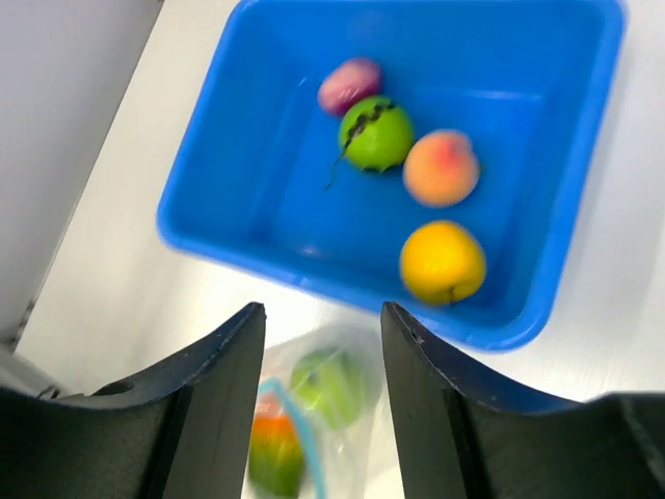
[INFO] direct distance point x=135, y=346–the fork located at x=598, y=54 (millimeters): No fork visible
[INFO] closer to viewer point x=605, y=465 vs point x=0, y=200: point x=605, y=465
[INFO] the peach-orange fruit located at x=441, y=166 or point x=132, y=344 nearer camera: peach-orange fruit located at x=441, y=166
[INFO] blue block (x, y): Not in the image
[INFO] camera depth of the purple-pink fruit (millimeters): 461
